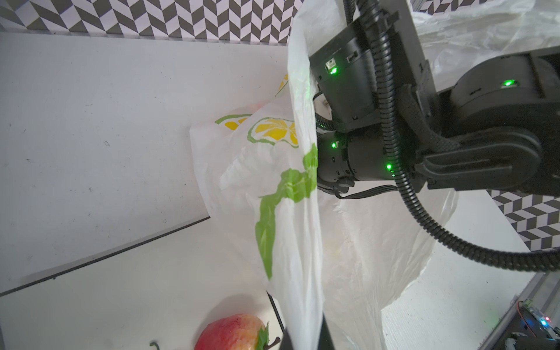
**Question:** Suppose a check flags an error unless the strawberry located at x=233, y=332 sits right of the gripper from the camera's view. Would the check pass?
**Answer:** No.

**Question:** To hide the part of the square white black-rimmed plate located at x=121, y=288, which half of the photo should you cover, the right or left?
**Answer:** Left.

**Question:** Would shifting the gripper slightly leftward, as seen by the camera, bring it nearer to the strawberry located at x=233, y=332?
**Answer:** Yes.

